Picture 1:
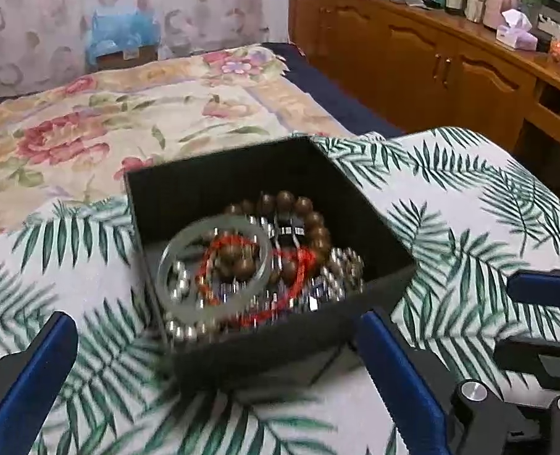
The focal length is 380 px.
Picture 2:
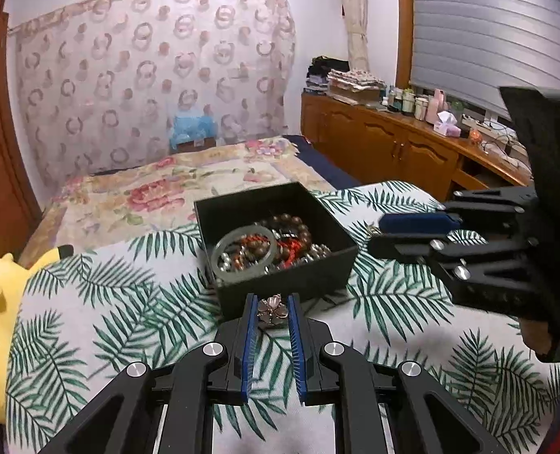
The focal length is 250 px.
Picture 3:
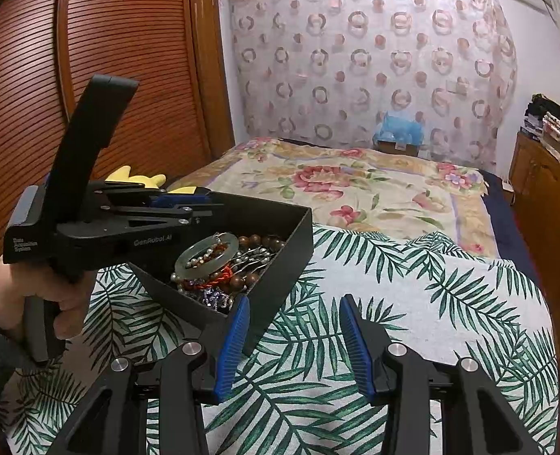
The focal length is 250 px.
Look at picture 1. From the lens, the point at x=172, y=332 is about 0.194m away.
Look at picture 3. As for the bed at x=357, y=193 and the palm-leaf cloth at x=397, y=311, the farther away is the bed.
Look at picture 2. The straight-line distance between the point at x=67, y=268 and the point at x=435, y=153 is 1.473m.
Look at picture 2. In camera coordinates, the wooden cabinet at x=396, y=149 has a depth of 1.338m.
